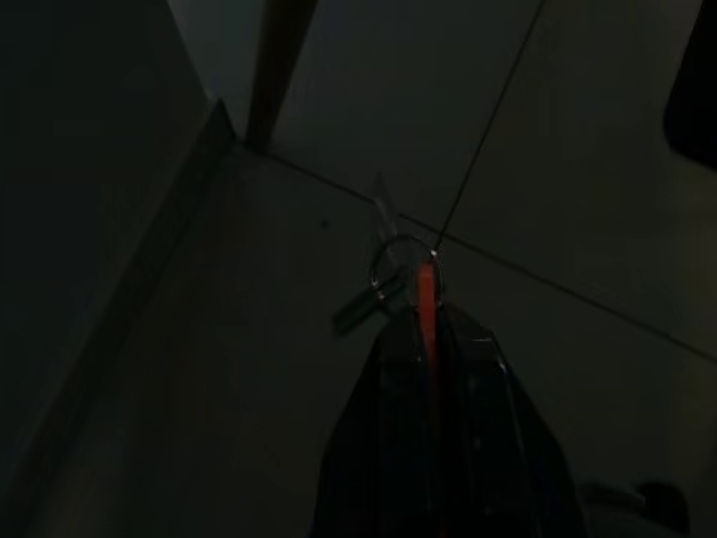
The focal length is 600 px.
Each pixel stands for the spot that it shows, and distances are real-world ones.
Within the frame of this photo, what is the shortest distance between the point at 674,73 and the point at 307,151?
503mm

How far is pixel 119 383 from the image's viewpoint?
2.121ft

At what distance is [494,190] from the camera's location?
715 millimetres

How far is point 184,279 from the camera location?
674 millimetres

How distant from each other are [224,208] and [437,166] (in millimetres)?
258

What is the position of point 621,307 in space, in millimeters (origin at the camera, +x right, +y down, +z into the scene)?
(317, 46, 698)

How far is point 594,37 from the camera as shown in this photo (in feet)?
2.518

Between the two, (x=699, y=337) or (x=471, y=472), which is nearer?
(x=471, y=472)

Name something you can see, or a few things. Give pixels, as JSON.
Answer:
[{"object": "key ring", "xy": [400, 264]}]

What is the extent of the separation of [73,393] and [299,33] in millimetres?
406

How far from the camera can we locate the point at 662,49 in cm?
77.0

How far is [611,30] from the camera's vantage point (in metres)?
0.770

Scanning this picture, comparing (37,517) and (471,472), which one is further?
(37,517)

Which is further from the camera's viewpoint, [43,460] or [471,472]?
[43,460]

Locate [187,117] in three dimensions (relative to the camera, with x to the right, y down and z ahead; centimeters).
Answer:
(-17.0, -15.1, 59.5)

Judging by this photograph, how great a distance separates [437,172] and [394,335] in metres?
0.641

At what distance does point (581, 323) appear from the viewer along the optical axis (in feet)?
2.267

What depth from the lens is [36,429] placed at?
557mm
